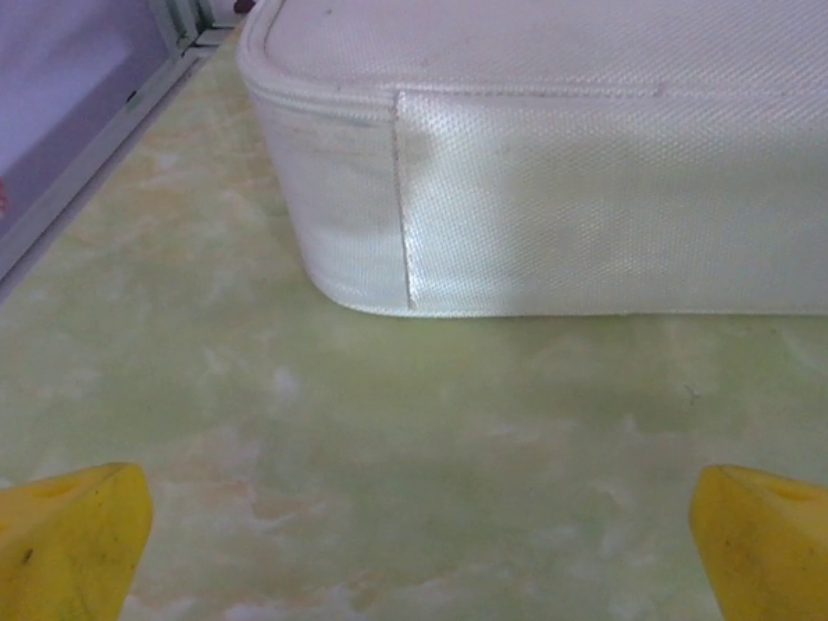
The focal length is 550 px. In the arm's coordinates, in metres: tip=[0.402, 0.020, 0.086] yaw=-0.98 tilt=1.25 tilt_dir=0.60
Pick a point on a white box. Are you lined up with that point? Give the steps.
White box: at (566, 177)
Going straight down, the gripper lands at: (432, 576)
Gap right in the image ≈ 0.040 m
Gap up in the image ≈ 0.085 m
Image right, in the arm's axes = (cos(yaw), sin(yaw)) = (cos(-0.98), sin(-0.98)) = (0.557, -0.830)
Image up, in the arm's axes = (-sin(yaw), cos(yaw)) = (0.830, 0.557)
Move = gap right * image right + gap up * image up = 0.040 * (0.557, -0.830) + 0.085 * (0.830, 0.557) = (0.093, 0.014) m
New position = tip + move = (0.402, 0.020) + (0.093, 0.014) = (0.495, 0.034) m
Length of the move = sqrt(0.093^2 + 0.014^2) = 0.094 m
Lined up (within 0.02 m)? 0.094 >= 0.02, so no
